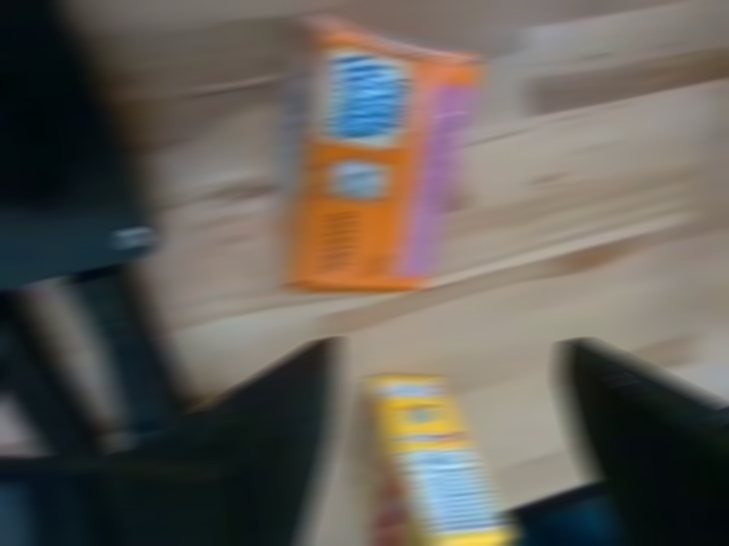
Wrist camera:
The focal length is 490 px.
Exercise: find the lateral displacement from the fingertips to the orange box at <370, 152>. Left: 0.8 in.
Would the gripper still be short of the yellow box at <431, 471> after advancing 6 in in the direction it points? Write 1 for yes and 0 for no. 0
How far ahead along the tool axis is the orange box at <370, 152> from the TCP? Around 1.3 in.
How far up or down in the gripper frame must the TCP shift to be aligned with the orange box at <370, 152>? Up: 1.7 in.
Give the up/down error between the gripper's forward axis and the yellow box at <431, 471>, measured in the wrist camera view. Down: 4.8 in.
